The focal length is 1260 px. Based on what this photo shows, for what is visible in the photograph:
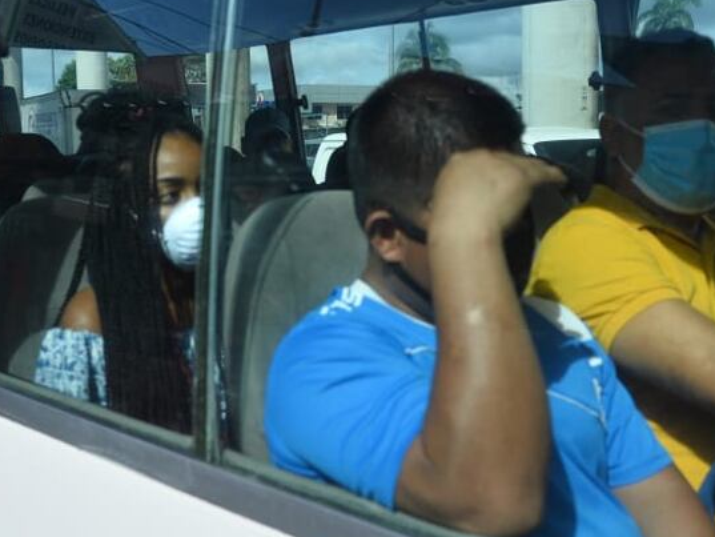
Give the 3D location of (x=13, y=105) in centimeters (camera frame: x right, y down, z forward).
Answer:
(-67, -31, 244)

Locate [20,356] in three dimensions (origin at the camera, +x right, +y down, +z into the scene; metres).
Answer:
(-0.61, 0.16, 2.27)

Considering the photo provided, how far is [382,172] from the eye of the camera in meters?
1.74

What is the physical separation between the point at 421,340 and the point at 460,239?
22cm

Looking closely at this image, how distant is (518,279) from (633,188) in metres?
0.80

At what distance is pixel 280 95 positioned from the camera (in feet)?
7.79

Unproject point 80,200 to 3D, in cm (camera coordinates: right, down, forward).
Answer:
(-52, -13, 237)

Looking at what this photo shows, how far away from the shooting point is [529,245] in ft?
5.58

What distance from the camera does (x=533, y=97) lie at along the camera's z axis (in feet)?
9.03

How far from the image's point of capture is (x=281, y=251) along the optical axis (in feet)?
6.17

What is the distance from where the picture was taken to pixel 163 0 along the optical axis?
2171 mm

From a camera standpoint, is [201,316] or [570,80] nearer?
[201,316]

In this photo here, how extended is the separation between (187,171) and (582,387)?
2.31 ft

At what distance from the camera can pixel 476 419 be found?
1417mm

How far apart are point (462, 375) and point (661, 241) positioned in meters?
0.96

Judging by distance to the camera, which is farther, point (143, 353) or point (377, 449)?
point (143, 353)

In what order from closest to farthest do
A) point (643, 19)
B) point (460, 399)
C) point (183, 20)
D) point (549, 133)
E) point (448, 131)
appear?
point (460, 399), point (448, 131), point (183, 20), point (549, 133), point (643, 19)

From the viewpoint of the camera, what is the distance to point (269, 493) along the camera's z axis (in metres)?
1.55

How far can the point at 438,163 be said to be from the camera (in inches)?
65.6

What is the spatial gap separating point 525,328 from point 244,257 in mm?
482

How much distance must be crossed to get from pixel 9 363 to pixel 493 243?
44.0 inches

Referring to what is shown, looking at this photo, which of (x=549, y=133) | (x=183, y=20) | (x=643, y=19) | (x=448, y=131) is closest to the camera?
(x=448, y=131)

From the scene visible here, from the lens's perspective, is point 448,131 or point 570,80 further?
point 570,80
